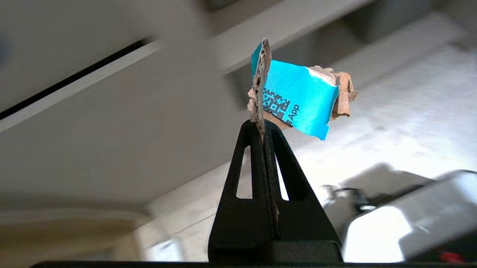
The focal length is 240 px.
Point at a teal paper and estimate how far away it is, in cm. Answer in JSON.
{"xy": [300, 96], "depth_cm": 11.1}
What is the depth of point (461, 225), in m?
0.426
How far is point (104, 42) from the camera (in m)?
0.236
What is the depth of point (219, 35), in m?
0.418
